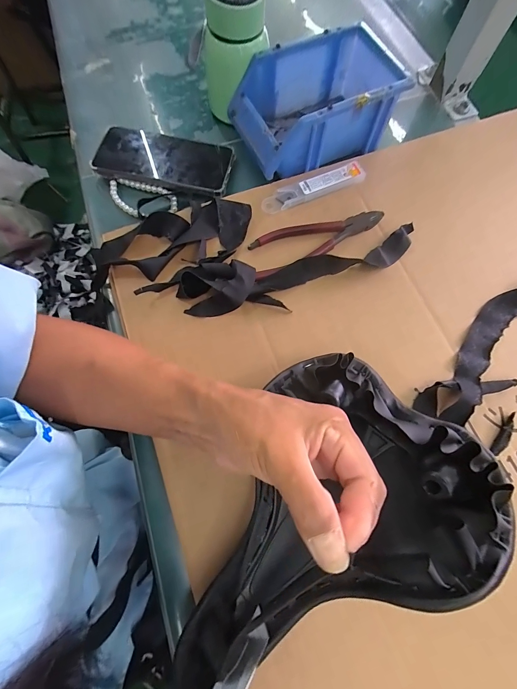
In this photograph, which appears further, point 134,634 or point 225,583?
point 134,634

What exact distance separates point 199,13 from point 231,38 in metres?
0.306

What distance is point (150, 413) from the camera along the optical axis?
0.200 metres

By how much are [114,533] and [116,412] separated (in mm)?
222

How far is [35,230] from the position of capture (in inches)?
44.63

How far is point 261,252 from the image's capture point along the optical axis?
0.325 meters

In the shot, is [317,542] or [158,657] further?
[158,657]

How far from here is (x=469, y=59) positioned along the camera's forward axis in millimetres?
376

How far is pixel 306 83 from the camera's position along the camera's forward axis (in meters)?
0.387

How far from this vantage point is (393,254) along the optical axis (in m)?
0.326

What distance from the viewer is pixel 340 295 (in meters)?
0.311

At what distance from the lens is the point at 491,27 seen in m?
0.348

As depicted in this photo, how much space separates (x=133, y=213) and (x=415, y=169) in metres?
0.354

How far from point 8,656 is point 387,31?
844mm

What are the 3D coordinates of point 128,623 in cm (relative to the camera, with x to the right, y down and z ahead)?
(-15.0, 32.3, 34.0)

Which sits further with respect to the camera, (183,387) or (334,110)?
(334,110)

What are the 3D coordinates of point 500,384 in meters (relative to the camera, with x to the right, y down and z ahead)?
(0.226, 0.037, 0.275)

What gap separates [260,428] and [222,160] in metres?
0.356

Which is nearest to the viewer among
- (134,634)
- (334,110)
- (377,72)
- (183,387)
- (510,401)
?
(183,387)

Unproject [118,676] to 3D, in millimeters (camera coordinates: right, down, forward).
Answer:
(-152, 363, 321)

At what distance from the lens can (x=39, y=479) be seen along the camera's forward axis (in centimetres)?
18.2

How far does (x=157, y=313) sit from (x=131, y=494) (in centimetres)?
24.5

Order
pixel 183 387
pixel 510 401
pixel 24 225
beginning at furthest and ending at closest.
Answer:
pixel 24 225, pixel 510 401, pixel 183 387
